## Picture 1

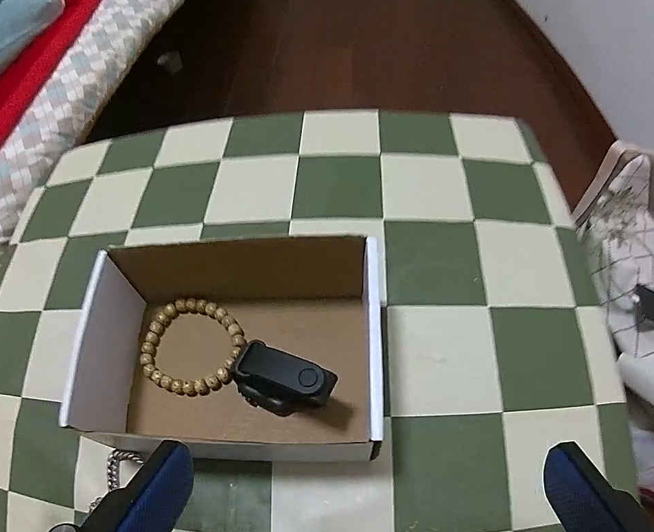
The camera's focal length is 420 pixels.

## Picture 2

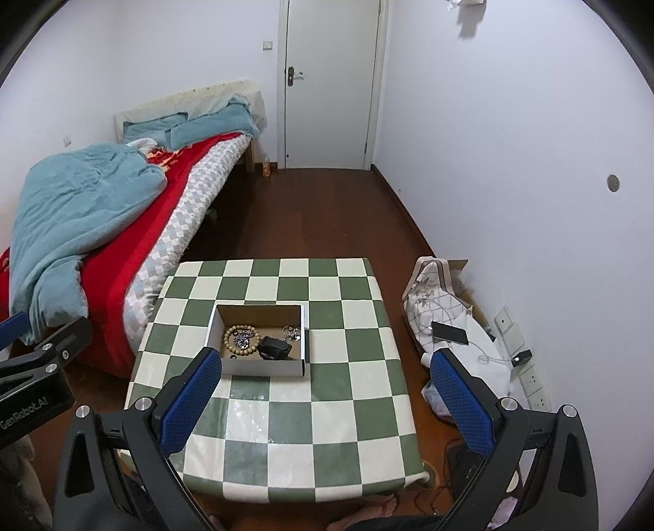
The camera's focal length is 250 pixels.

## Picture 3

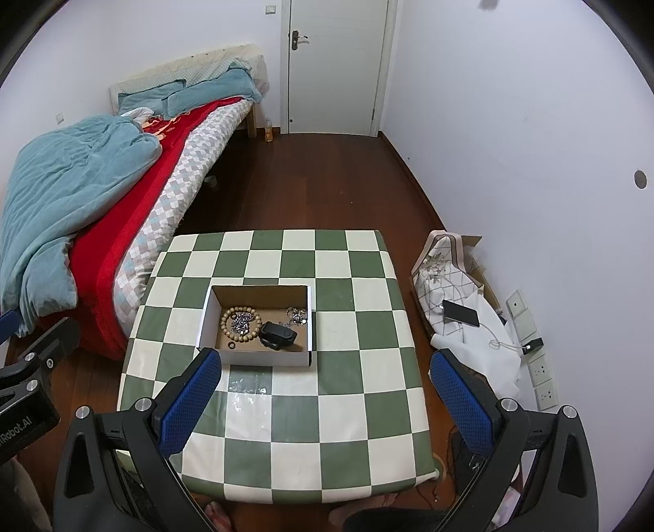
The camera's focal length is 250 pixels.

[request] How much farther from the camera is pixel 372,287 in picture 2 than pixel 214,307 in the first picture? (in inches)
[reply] 13.1 in
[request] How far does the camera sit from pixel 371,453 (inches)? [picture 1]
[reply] ~8.6 in
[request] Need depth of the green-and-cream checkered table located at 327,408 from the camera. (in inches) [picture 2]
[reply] ~16.1 in
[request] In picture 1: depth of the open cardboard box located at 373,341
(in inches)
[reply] ~8.3 in
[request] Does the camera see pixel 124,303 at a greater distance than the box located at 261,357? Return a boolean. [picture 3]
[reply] True
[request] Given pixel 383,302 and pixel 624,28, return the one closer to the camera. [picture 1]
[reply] Pixel 383,302
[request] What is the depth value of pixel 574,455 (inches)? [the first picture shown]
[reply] ~3.2 in
